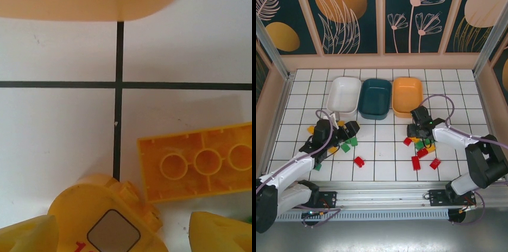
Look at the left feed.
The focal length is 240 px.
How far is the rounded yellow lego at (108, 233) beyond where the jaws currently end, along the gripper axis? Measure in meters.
Roughly 0.006 m
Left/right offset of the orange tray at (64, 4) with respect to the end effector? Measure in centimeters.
Left: 2.7 cm
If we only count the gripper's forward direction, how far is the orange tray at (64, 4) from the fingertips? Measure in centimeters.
Roughly 5.9 cm
